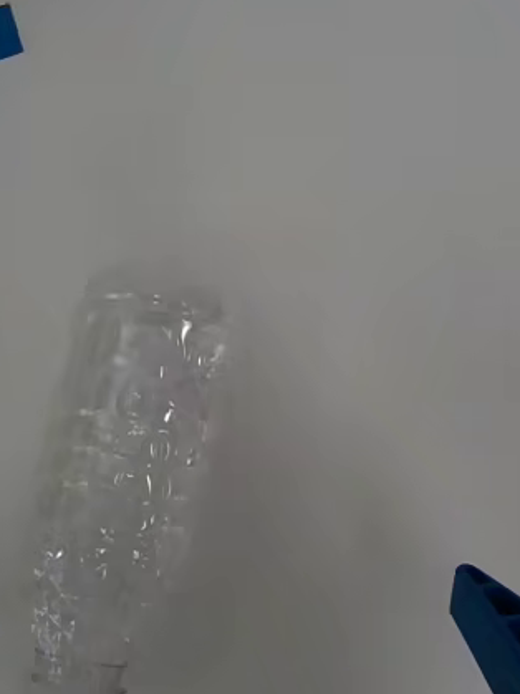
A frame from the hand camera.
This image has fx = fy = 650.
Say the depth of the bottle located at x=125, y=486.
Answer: I'd say 10.0 inches.
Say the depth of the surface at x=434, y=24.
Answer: I'd say 13.7 inches.
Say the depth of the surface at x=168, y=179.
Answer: I'd say 12.4 inches.
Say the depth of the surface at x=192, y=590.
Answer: I'd say 9.4 inches.
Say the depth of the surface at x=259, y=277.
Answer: I'd say 11.5 inches.
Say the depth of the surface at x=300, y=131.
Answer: I'd say 12.8 inches.
